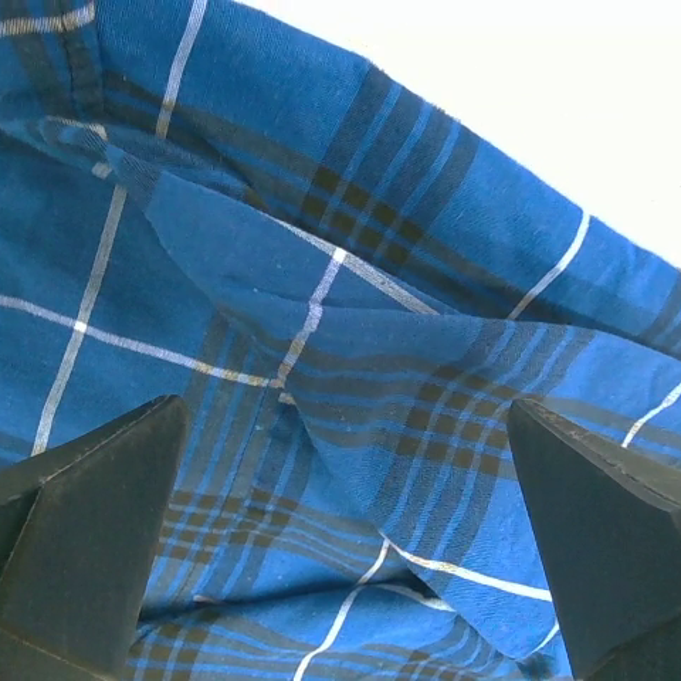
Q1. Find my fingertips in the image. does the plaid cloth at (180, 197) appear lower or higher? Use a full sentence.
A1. In the image, the plaid cloth at (180, 197) appears higher than the fingertips.

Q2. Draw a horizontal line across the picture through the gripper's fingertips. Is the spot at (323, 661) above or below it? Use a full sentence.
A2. The spot at (323, 661) appears below the gripper's fingertips in the picture.

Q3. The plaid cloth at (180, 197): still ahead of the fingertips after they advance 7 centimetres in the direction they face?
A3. no

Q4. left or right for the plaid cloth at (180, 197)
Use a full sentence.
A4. The side of the gripper that the plaid cloth at (180, 197) is on is the left.

